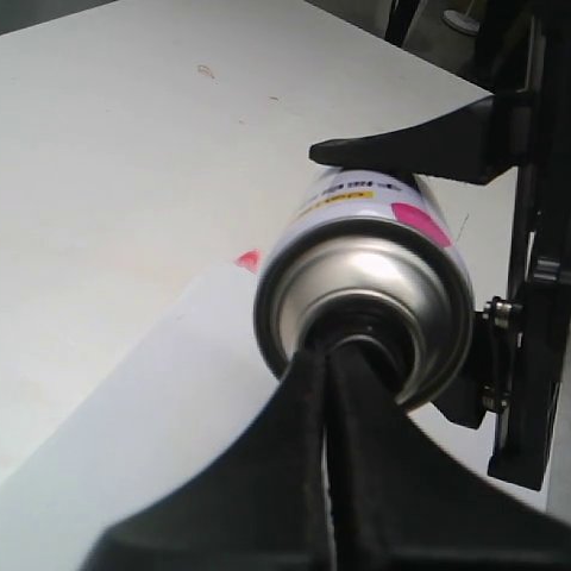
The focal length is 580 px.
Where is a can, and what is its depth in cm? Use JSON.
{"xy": [365, 268], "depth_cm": 14.3}
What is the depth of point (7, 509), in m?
0.246
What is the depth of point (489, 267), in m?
0.476
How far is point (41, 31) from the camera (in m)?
0.553
